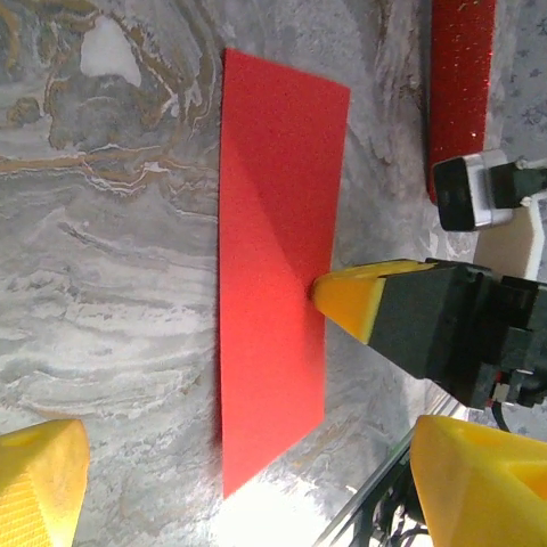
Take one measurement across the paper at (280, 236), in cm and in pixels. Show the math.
Real span ≈ 20.1 cm
Opposite edges: (274, 459), (286, 67)
Span in the image = √((286 - 274)² + (459 - 67)²) = 392 px
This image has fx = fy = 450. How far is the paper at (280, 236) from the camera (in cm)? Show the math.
Depth = focal length × real span / span in the image = 450 × 20.1 / 392 = 23.1 cm
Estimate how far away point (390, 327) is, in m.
0.22
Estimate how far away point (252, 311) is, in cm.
21.3
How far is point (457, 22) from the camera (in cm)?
29.4
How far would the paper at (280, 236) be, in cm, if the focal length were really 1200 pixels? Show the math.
Depth = focal length × real span / span in the image = 1200 × 20.1 / 392 = 61.5 cm
